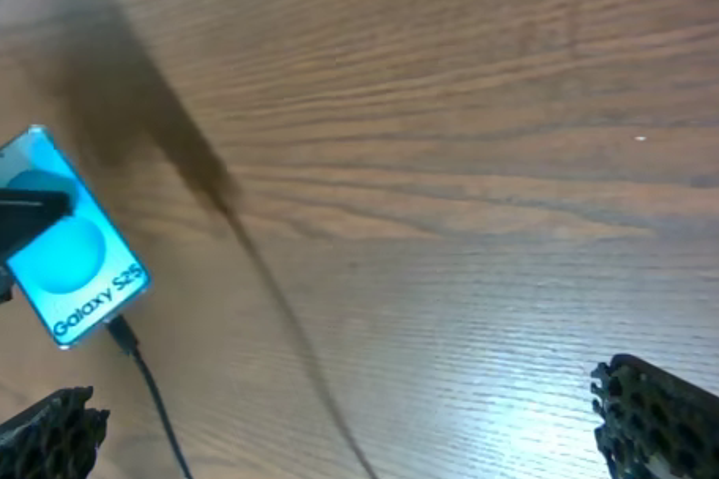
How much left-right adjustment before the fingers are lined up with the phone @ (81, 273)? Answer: Estimate: 155 mm left.
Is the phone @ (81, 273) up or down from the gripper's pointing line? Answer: It's down in the gripper's frame.
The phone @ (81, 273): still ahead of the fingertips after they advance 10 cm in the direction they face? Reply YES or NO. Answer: YES
